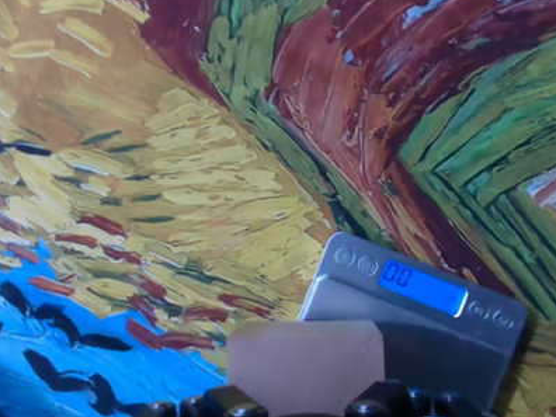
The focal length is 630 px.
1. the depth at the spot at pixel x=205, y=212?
33.6 cm
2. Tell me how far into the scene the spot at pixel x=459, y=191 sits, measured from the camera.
31.9 cm
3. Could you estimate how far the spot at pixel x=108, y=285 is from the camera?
34.2 cm
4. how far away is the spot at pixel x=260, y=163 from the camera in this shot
33.3 cm
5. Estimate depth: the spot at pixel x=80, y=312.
34.4 cm
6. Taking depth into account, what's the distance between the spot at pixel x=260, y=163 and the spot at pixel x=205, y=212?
3.9 cm
